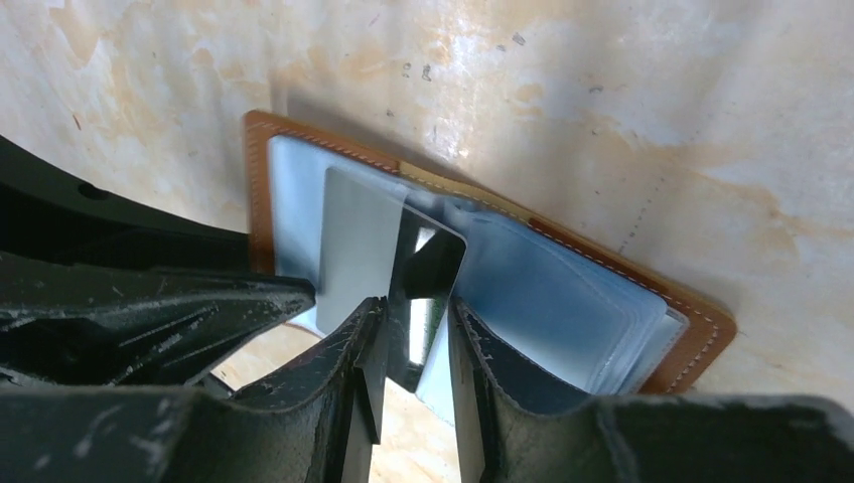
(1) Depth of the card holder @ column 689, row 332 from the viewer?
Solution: 114 mm.
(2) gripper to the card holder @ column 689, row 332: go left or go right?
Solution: Right.
